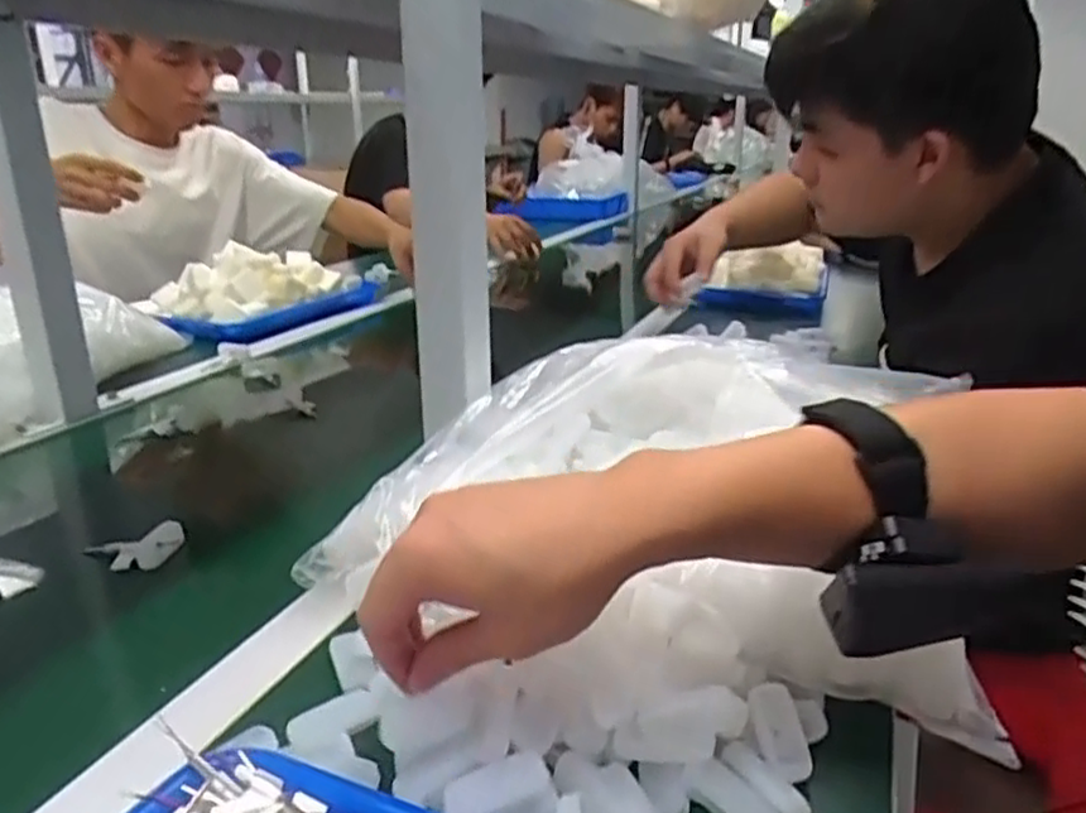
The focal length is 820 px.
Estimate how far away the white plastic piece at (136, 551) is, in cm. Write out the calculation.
Edge pixels: (87, 555), (180, 522)
Real size ≈ 6.7 cm
Apparent size = √((180 - 87)² + (555 - 522)²) = 99 px
Depth = focal length × real size / apparent size = 820 × 6.7 / 99 = 55.5 cm
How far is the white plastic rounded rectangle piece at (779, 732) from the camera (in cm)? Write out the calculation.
Edge pixels: (762, 683), (795, 783)
Real size ≈ 4.8 cm
Apparent size = √((795 - 762)² + (783 - 683)²) = 105 px
Depth = focal length × real size / apparent size = 820 × 4.8 / 105 = 37.5 cm
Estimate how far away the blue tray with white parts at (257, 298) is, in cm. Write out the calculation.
Edge pixels: (134, 306), (379, 286)
Real size ≈ 35.6 cm
Apparent size = √((379 - 134)² + (306 - 286)²) = 246 px
Depth = focal length × real size / apparent size = 820 × 35.6 / 246 = 118.7 cm
